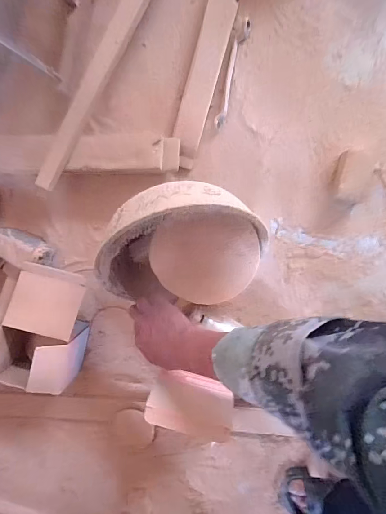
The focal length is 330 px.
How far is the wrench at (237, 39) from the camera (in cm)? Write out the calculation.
Edges: (245, 16), (216, 129)
Actual size parallel to the image plane ≈ 21.4 cm
Size in the image = √((245 − 216)² + (129 − 16)²) = 117 px
Distance from the camera = focal length × actual size / size in the image = 330 × 21.4 / 117 = 60.4 cm
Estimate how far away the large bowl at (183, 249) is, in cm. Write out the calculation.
Edges: (101, 244), (266, 244)
Actual size parallel to the image plane ≈ 26.7 cm
Size in the image = 266 − 101 = 165 px
Distance from the camera = focal length × actual size / size in the image = 330 × 26.7 / 165 = 53.4 cm
